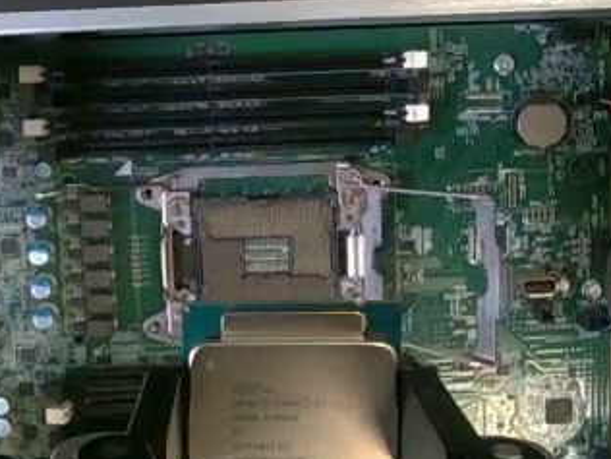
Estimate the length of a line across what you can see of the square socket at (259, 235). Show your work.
Actual span ≈ 8.9 cm
Endpoints: (160, 238), (380, 232)
Apparent span = √((380 - 160)² + (238 - 232)²) = 220 px
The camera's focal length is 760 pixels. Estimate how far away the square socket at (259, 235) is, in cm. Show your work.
Depth = focal length · actual span / apparent span = 760 · 8.9 / 220 = 30.7 cm
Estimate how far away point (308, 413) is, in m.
0.145
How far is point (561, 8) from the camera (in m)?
0.160
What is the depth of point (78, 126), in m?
0.309
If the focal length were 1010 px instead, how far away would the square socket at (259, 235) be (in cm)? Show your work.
Depth = focal length · actual span / apparent span = 1010 · 8.9 / 220 = 40.9 cm
